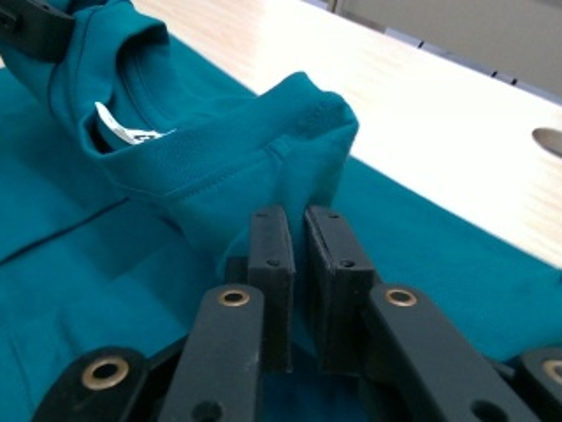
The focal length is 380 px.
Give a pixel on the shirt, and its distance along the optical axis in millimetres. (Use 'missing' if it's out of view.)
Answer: (281, 132), 118 millimetres
